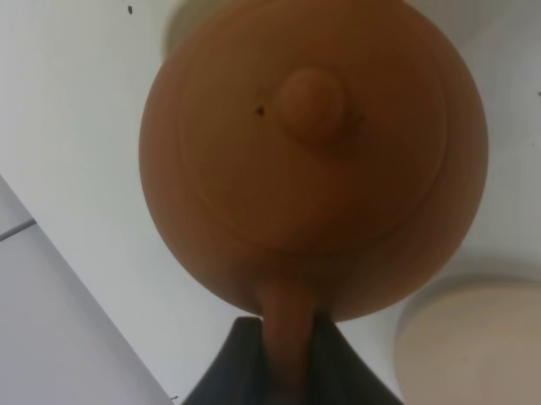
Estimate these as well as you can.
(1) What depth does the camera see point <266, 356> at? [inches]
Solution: 3.8 inches or so.
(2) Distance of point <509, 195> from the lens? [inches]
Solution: Maybe 7.3 inches.
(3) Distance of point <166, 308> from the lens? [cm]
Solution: About 28.5 centimeters.
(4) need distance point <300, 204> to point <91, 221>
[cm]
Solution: 20.1 centimeters or so.
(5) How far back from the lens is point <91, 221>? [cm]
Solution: It's about 28.4 centimeters away.
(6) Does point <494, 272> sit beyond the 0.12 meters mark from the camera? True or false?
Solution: true
